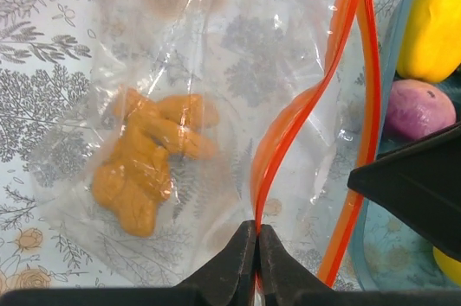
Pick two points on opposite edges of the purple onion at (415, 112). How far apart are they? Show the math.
True size ~ 6.7 cm
Edges: (386, 109), (456, 117)
Apparent size = sqrt((456 - 386)**2 + (117 - 109)**2) = 70 px
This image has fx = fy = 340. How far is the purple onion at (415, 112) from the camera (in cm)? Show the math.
Distance = focal length * true size / apparent size = 340 * 6.7 / 70 = 32.5 cm
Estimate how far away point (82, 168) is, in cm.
30.3
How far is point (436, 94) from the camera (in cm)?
31.4
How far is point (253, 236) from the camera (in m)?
0.124
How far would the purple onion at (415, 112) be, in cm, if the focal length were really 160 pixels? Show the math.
Distance = focal length * true size / apparent size = 160 * 6.7 / 70 = 15.3 cm
